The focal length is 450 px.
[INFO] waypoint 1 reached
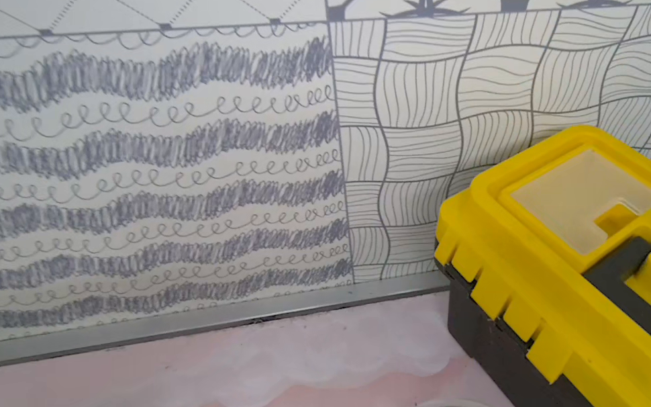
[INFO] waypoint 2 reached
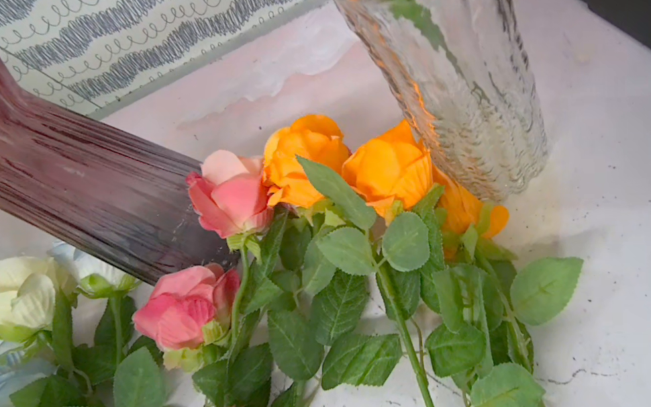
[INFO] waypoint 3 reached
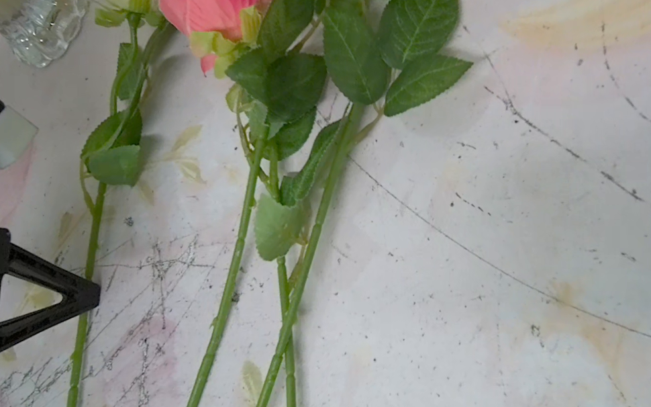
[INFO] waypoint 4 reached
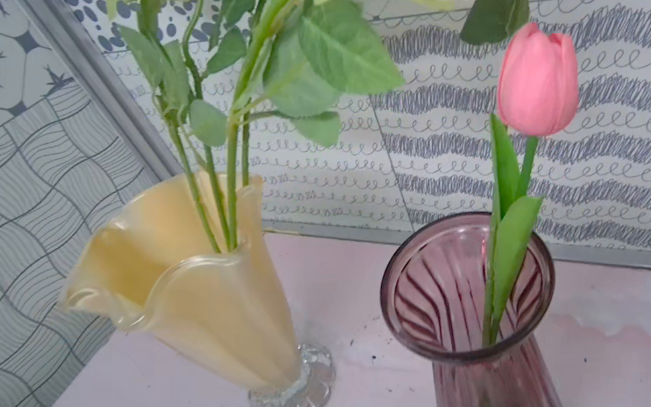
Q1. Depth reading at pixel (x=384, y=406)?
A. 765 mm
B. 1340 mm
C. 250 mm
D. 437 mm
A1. D

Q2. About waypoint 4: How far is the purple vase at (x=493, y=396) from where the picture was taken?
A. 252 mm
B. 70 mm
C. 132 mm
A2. A

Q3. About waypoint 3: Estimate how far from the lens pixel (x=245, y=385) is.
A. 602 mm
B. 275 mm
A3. B

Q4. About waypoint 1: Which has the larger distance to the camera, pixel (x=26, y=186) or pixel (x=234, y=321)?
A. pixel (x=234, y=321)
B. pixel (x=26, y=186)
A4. A

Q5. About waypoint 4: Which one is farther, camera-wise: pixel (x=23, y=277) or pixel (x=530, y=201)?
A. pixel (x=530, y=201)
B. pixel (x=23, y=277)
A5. B

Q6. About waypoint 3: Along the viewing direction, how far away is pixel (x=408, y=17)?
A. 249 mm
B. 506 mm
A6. A

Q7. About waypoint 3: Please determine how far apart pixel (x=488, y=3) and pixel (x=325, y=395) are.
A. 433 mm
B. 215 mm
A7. B

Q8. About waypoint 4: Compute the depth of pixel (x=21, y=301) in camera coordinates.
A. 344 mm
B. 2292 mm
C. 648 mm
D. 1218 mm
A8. C

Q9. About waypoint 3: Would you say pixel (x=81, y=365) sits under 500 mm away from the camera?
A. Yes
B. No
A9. A

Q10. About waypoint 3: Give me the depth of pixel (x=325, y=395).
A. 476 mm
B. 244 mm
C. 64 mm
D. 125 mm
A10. B

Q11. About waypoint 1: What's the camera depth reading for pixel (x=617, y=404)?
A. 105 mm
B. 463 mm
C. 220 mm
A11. C

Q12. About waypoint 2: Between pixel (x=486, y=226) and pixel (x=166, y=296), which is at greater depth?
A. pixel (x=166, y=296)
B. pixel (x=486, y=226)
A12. A

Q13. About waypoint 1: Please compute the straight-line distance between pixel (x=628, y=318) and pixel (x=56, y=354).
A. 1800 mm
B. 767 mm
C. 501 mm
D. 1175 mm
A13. C

